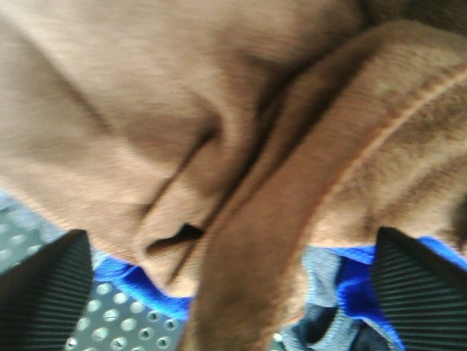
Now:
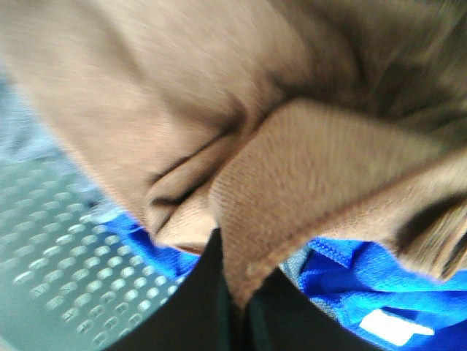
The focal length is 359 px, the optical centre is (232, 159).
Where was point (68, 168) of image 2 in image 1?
[31, 218]
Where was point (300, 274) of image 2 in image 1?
[336, 286]
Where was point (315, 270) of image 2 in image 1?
[353, 279]
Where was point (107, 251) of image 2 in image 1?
[100, 305]
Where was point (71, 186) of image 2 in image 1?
[43, 237]
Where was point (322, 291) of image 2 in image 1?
[369, 305]
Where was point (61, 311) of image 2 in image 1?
out of view
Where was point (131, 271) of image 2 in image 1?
[134, 323]
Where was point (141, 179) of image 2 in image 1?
[118, 214]
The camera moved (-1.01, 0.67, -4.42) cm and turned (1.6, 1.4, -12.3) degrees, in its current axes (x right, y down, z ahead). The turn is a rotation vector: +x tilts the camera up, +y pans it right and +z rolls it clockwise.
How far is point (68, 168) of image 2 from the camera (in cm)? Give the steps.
In image 1: (31, 218)
Lens distortion: small
With the camera's turn undone = (31, 218) rotated by (-1.6, -1.4, 12.3) degrees = (9, 183)
Shift in x = 9 − 68 = -59 px
Pixels from centre = 9 − 232 = -223 px
Depth = (focal length × move right − pixels from centre × move ahead) ÷ shift = (359 × (-1.01) − (-223) × (-4.42)) ÷ (-59) = (-362.59 − 985.66) ÷ (-59) = -1348.25 ÷ (-59) = 22.9 cm
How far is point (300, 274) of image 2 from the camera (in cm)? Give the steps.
In image 1: (336, 286)
Lens distortion: small
With the camera's turn undone = (336, 286) rotated by (-1.6, -1.4, 12.3) degrees = (297, 315)
Shift in y = 315 − 274 = 41 px
Pixels from centre = 315 − 159 = 156 px
Depth = (focal length × move down − pixels from centre × move ahead) ÷ shift = (359 × 0.67 − 156 × (-4.42)) ÷ 41 = (240.53 − (-689.52)) ÷ 41 = 930.05 ÷ 41 = 22.7 cm
